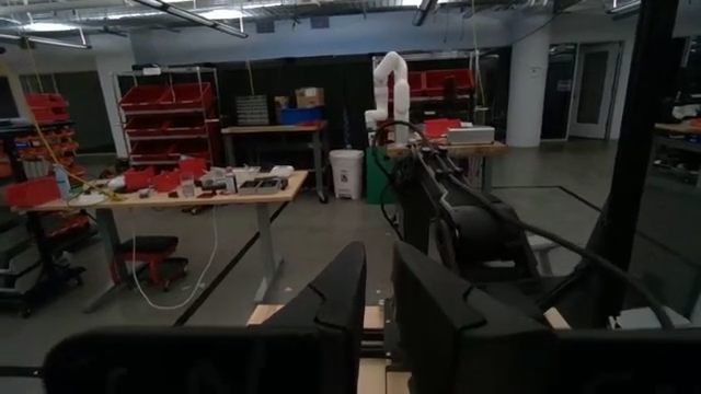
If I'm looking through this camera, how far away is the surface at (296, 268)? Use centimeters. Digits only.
307
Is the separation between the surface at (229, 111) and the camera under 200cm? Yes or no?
no
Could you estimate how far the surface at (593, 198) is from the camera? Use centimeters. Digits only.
410
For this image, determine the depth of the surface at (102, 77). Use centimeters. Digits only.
561
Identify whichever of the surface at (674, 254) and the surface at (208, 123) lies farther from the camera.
surface at (208, 123)
